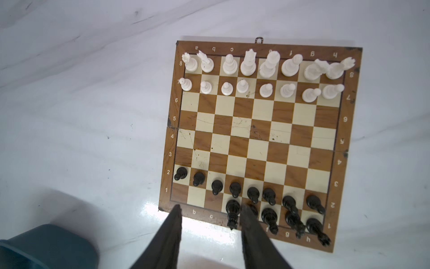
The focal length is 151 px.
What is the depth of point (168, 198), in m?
0.227
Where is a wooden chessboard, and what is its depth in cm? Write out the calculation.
Pixel: (257, 149)
Edges: (166, 128), (348, 150)
Size in pixels = sqrt((348 - 166)^2 + (150 - 128)^2) = 183 px
Actual size ≈ 23.8 cm
Depth = focal length * actual size / size in pixels = 151 * 23.8 / 183 = 19.6 cm
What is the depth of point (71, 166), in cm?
27.7
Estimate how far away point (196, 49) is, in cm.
21.7
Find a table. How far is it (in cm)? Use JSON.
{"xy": [81, 104], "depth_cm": 27.2}
